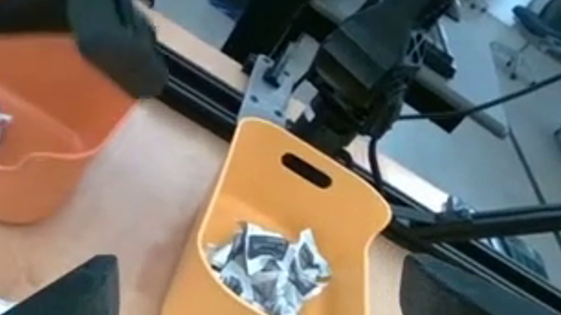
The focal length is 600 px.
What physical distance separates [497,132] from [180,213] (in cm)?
60.5

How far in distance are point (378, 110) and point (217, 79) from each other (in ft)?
0.555

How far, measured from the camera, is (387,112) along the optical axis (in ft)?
1.878

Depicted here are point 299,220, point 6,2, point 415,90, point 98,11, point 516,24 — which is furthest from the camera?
point 516,24

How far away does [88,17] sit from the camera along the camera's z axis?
0.232 meters

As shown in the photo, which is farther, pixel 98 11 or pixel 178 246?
pixel 178 246

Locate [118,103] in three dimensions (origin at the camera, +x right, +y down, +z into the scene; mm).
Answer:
(-117, -39, 415)

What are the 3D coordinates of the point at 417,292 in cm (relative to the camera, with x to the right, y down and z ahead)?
(2.3, 2.3, 10.4)

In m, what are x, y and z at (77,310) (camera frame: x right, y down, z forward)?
(-0.028, 0.021, 0.079)

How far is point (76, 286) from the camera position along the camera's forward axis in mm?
86

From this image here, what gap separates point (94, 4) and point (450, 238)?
0.474 meters

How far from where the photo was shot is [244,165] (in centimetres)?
48.6

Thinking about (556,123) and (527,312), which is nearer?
(527,312)

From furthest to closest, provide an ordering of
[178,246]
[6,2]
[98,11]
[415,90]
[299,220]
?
[415,90] > [299,220] > [178,246] > [6,2] > [98,11]

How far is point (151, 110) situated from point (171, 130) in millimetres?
28

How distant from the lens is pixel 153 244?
0.412 metres

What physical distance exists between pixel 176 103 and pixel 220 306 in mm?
284

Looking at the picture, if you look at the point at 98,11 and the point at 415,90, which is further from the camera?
the point at 415,90

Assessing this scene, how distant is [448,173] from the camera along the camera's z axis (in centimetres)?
321.6

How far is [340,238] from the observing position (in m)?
0.497

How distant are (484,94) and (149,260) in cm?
70.7

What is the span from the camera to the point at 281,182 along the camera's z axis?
19.51 inches

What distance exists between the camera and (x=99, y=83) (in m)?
0.423
